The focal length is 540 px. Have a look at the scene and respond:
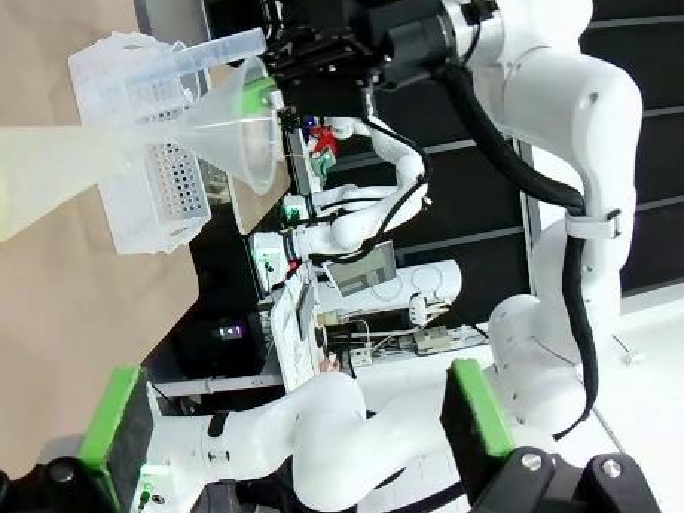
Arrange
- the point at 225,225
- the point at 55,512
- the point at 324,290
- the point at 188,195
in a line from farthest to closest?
the point at 324,290, the point at 225,225, the point at 188,195, the point at 55,512

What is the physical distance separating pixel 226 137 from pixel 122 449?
29.4 centimetres

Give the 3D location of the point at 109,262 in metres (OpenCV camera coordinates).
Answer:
(-0.292, 0.010, 0.636)

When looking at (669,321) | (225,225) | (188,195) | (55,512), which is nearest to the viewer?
(55,512)

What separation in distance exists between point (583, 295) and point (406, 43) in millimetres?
312

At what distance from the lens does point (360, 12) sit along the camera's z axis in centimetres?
38.0

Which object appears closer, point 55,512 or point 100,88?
point 55,512

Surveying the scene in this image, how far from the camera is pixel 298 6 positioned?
4.15 meters

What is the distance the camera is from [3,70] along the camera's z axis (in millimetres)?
449

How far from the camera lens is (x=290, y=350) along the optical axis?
2033 mm

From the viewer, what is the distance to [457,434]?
0.430 feet

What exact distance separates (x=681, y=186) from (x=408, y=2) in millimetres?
5108

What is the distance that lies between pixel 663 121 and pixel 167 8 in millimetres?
4340

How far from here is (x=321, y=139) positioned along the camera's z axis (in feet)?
12.89

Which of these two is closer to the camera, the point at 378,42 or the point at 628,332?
the point at 378,42

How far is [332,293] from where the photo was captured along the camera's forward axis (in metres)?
3.04

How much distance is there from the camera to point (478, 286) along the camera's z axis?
15.926 feet

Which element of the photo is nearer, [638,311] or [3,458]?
[3,458]

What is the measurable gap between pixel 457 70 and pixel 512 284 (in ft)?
15.36

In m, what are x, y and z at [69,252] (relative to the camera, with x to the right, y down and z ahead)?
(-0.302, -0.002, 0.545)

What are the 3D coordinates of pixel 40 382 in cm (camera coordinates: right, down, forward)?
(-28.7, 12.6, 45.3)

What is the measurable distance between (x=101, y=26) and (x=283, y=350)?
4.693ft

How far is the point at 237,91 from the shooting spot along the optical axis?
0.38 meters
